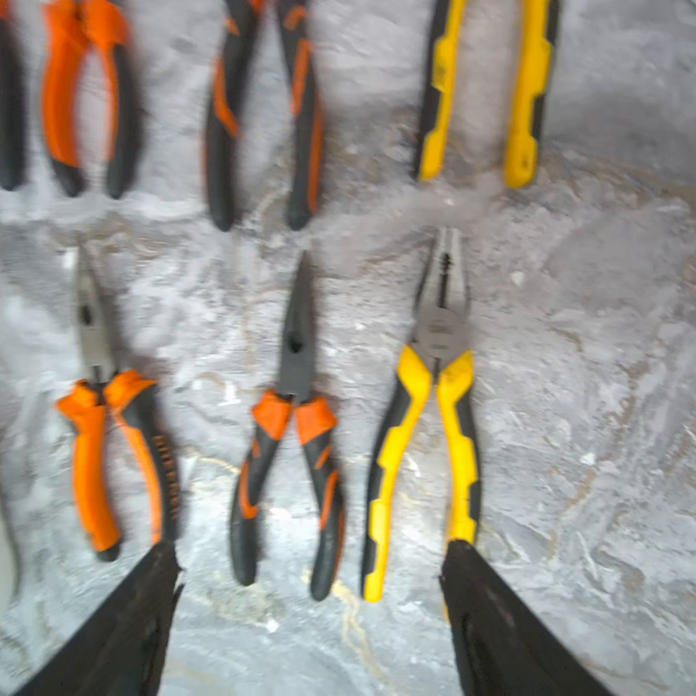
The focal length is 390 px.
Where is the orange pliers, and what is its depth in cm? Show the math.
Location: (110, 390)
Opposite edges: (63, 414), (154, 391)
Size in pixels = sqrt((154 - 63)**2 + (414 - 391)**2) = 94 px
True size ~ 4.9 cm
Distance = focal length * true size / size in pixels = 390 * 4.9 / 94 = 20.3 cm
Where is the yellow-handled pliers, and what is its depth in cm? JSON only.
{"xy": [435, 358], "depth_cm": 18.2}
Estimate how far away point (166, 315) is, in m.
0.22
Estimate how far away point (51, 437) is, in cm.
23.8
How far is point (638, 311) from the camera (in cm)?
17.9
